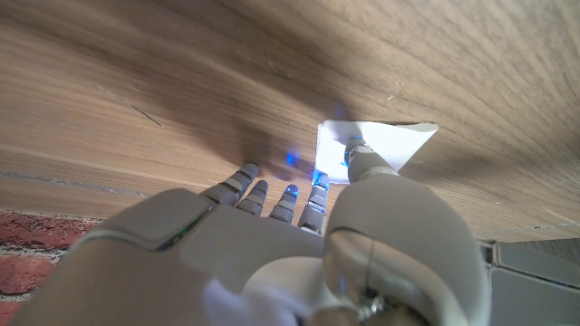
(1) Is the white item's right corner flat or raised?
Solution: It looks slightly raised
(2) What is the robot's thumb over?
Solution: The thumb is over a white, paper-like piece on the wood-grain surface.
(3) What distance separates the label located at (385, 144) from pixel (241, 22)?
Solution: 106 mm
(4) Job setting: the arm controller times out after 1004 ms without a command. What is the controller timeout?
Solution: The controller timeout is 1004 ms.
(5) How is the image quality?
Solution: Hazy, with soft focus
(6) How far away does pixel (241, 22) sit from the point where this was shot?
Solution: 86 mm
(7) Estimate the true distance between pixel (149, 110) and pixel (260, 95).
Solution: 73 mm
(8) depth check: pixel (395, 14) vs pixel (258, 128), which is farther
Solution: Pixel (258, 128)
